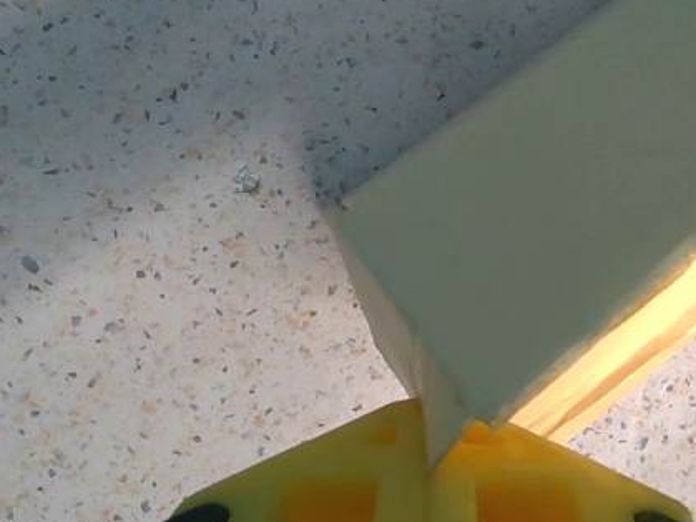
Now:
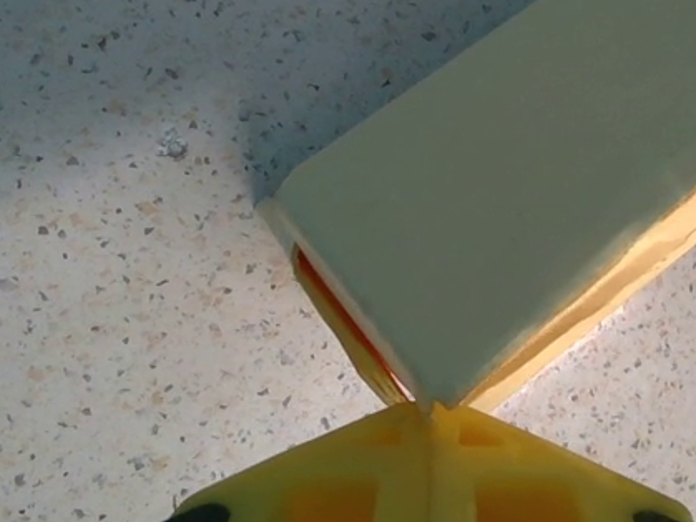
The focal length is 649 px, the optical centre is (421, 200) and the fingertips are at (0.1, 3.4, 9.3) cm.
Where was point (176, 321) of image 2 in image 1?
[269, 347]
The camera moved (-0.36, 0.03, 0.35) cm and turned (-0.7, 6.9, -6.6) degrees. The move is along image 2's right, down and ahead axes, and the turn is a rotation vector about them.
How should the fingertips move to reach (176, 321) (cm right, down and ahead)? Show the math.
In image 1: (269, 347)
Lens distortion: small
With the camera's turn undone = (269, 347) rotated by (0.7, -6.9, 6.6) degrees = (168, 320)
Parallax in x = 168 - 176 = -8 px, too small to triangulate
Depth: about 18.3 cm
Right of the camera = (x - centre x) * depth / focal length = (176 - 421) * 18.3 / 649 = -6.9 cm
Down from the camera = (y - centre y) * depth / focal length = (321 - 200) * 18.3 / 649 = 3.4 cm
Offset = (right, down, depth) - fingertips = (-6.9, 3.4, 18.3) - (0.1, 3.4, 9.3) = (-7.0, 0.0, 9.0) cm
Would the fingertips close on that exact spot? no
